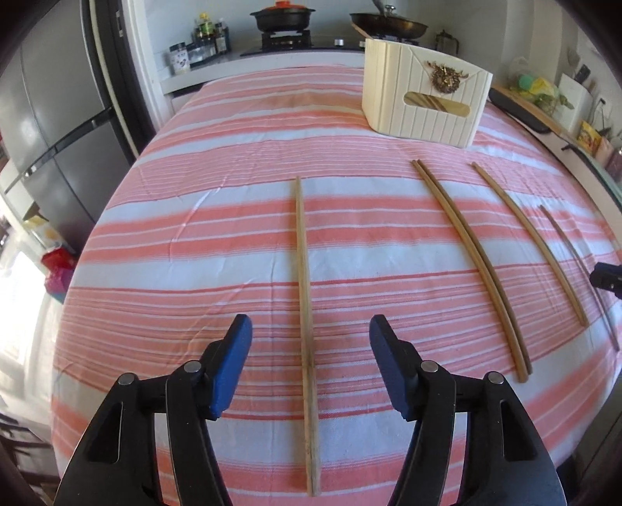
For the spot at column 289, row 289 versus the cream basket at column 424, row 97, the deeper object is the cream basket at column 424, row 97.
Going straight from the cream basket at column 424, row 97 to the spot at column 263, row 415 covers thirteen inches.
The distance from the camera to the spot at column 378, row 144 is ten inches.
